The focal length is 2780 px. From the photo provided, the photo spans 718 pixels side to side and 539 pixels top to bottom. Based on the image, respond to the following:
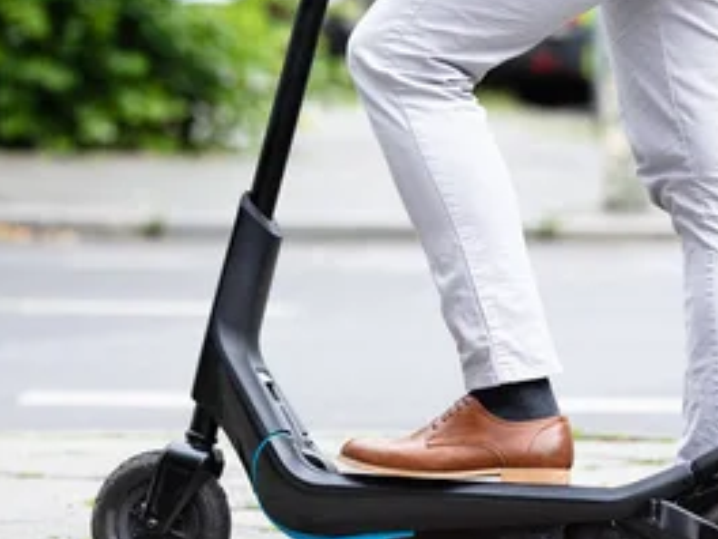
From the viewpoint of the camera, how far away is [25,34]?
17.6 meters

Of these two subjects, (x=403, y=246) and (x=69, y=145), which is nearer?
(x=403, y=246)

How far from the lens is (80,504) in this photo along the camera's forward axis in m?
5.50

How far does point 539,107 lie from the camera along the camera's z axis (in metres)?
27.8

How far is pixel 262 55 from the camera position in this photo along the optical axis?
1804 centimetres

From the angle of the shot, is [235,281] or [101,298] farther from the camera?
[101,298]

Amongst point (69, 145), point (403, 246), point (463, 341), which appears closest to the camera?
point (463, 341)

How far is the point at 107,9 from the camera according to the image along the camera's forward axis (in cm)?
1768

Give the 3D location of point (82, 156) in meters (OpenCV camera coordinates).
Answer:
(-1.74, -0.71, 17.57)

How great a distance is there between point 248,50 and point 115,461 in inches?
466

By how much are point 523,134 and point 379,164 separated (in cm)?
416

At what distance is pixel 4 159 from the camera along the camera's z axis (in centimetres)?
1726

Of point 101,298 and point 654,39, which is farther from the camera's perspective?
point 101,298

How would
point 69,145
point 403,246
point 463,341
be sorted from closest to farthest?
point 463,341, point 403,246, point 69,145

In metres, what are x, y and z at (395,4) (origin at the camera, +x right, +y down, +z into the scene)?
(0.06, -0.41, 4.26)

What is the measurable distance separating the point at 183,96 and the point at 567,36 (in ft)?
28.9

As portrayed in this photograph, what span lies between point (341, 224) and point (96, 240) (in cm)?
121

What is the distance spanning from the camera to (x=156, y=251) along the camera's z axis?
13117mm

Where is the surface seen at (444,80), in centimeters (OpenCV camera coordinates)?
(13, -29, 426)

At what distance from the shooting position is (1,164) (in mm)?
16854

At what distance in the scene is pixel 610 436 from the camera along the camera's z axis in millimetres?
6773

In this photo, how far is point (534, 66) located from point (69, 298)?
16.2m

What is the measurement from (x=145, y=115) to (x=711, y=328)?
44.0 ft
